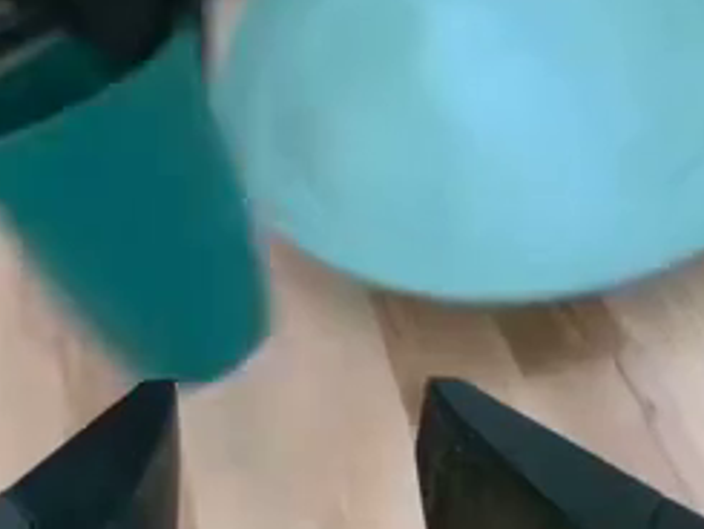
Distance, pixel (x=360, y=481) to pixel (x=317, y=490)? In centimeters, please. 1.6 cm.
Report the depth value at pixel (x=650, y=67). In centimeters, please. 40.5 cm.
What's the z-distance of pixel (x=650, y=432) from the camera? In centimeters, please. 33.2 cm.
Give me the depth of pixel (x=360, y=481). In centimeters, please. 34.2 cm.
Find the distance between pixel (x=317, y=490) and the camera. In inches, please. 13.6 in.
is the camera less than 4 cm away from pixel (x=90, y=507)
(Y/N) N.
